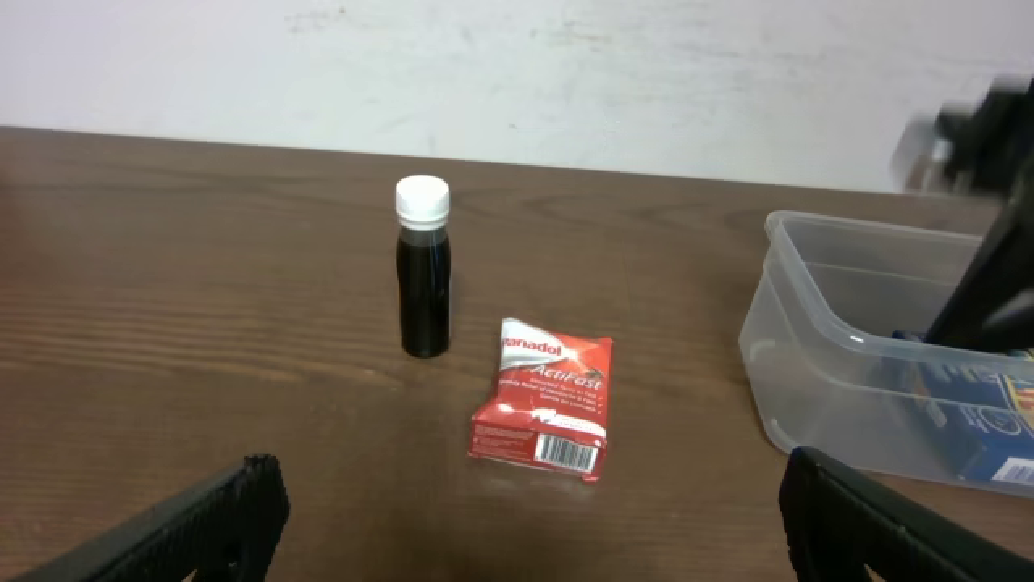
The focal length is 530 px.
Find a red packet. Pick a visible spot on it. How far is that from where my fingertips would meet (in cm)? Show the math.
Where the fingertips would meet: pixel (514, 478), depth ≈ 9.5 cm
Red packet: pixel (543, 416), depth ≈ 26.7 cm
Forward = object depth - fingertip depth = 26.7 - 9.5 = 17.2 cm
Right of the fingertips ≈ 1.3 cm
Down from the fingertips ≈ 2.9 cm
Straight-line distance = sqrt(forward^2 + right^2 + down^2) = sqrt(17.2^2 + 1.3^2 + 2.9^2) = 17.5 cm
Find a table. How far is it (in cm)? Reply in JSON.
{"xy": [525, 518], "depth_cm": 25.9}
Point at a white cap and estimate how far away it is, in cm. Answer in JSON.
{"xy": [422, 201], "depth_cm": 28.7}
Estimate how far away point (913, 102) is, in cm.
55.4
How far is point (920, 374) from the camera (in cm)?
24.5
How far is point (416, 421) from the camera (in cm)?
29.8
